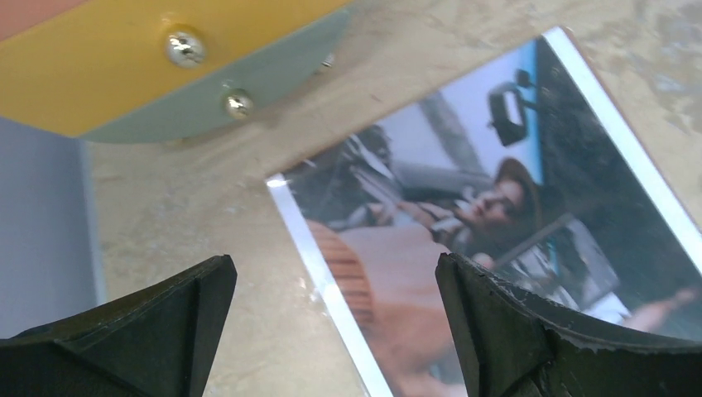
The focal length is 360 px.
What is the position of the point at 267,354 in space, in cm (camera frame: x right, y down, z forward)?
(-7.5, 13.0, 30.1)

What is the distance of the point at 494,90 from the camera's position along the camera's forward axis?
31.5 centimetres

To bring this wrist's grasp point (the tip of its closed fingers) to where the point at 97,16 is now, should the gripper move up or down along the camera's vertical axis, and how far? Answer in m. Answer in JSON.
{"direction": "up", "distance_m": 0.110}

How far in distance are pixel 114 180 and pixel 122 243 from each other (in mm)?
60

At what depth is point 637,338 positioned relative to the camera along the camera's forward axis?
6.6 centimetres

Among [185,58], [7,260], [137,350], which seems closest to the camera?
[137,350]

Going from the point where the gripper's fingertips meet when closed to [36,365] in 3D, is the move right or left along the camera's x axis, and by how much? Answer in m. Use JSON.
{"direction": "left", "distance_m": 0.046}

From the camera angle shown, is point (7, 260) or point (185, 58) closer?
point (185, 58)

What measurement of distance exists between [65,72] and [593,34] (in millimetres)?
398

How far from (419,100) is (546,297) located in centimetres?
19.9

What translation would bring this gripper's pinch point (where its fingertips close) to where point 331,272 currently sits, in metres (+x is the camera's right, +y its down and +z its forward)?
(-0.013, 0.035, 0.156)

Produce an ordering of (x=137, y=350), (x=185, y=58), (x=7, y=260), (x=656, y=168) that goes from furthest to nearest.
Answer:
(x=656, y=168) > (x=7, y=260) > (x=185, y=58) > (x=137, y=350)

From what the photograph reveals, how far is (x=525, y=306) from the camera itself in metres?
0.089

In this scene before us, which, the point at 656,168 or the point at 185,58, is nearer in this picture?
the point at 185,58

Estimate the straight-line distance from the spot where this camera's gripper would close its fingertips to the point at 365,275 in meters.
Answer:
0.159

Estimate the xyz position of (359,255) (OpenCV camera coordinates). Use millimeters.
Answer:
(3, 45, 304)

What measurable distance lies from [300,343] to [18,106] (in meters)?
0.245

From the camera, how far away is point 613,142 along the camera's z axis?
0.990 feet

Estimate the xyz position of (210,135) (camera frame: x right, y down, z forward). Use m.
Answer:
(-0.136, -0.062, 0.330)

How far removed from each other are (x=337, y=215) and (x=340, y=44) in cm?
16.2

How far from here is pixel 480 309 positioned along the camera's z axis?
112 mm

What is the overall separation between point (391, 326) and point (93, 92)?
26.3 centimetres

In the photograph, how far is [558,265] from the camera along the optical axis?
0.292m

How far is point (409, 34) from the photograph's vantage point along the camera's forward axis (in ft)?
1.082

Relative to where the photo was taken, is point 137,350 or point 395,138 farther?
point 395,138

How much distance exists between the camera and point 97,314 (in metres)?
0.085

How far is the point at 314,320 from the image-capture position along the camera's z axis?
0.991 ft
